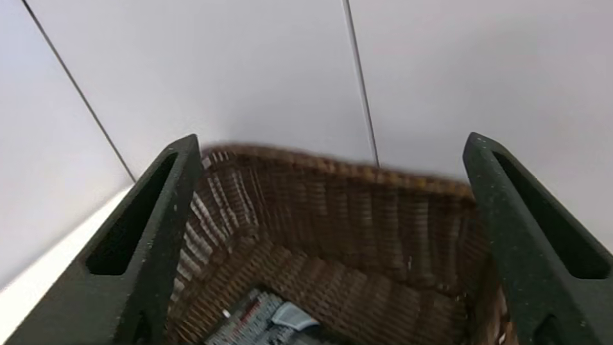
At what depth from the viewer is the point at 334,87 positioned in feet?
1.092

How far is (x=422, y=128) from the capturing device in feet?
1.079

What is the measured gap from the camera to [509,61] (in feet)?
0.875

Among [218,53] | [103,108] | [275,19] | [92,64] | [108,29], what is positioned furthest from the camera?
[103,108]

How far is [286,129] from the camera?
0.391 m

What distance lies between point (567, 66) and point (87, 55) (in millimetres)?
464

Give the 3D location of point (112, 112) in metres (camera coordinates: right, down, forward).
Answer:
(-0.243, -0.075, 0.513)

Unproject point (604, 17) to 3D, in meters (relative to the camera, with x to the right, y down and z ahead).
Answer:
(0.163, -0.085, 0.230)

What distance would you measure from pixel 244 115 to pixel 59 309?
13.52 inches

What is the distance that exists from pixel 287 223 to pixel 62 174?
29.5cm

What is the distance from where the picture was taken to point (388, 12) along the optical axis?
0.283m

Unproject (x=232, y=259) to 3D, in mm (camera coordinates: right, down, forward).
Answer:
(-86, 101, 485)

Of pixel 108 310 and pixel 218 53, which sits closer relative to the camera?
pixel 108 310

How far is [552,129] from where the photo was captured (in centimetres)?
28.0

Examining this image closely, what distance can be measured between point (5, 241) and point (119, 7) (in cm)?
30.3

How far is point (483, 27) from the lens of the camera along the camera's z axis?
0.262m

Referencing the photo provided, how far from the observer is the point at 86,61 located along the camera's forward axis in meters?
0.474

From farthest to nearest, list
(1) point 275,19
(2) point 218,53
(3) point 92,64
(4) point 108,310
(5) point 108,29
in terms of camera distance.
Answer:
(3) point 92,64
(5) point 108,29
(2) point 218,53
(1) point 275,19
(4) point 108,310

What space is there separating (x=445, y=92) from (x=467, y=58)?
3.0 centimetres

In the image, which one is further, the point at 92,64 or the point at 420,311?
the point at 92,64

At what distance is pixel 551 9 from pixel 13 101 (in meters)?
0.509

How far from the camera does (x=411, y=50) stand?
0.959 feet
